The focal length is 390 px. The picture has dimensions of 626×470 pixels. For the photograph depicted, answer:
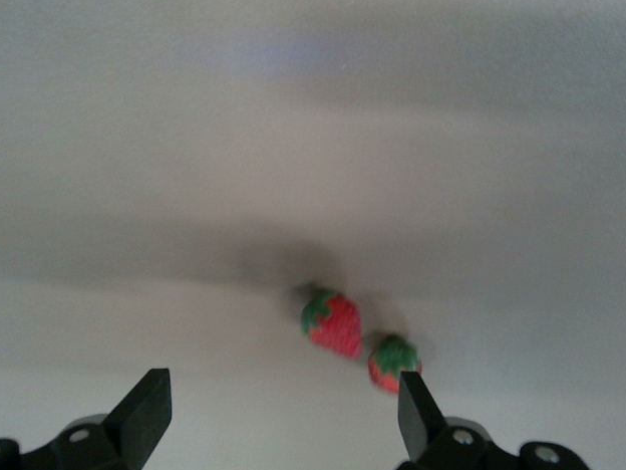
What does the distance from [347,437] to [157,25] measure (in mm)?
292

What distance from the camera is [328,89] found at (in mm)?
166

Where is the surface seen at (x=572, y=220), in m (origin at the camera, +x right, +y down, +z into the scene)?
(0.133, -0.007, 0.196)

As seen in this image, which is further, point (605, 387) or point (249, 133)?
point (605, 387)

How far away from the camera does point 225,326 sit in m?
0.239

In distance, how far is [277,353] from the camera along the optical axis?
0.822 feet

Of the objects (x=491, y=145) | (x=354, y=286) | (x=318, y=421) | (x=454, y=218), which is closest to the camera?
(x=491, y=145)

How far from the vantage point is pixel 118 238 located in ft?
0.678

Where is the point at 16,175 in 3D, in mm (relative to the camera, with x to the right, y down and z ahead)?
(-145, -29, 188)

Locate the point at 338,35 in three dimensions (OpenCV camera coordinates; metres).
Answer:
(0.010, -0.079, 0.154)

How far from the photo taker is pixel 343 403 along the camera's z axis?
10.83 inches

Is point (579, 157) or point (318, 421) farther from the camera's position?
point (318, 421)

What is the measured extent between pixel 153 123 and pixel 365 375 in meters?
0.199

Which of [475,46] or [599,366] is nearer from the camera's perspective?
[475,46]

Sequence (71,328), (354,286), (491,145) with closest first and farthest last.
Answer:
(491,145)
(354,286)
(71,328)

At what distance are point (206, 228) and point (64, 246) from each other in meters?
0.080

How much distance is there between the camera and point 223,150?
0.180 meters

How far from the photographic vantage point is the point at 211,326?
0.785ft

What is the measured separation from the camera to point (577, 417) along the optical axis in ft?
0.911

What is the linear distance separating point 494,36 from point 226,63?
109mm

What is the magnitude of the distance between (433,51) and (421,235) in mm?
88

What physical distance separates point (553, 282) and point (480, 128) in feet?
0.348

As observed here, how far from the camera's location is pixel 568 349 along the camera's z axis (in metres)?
0.244
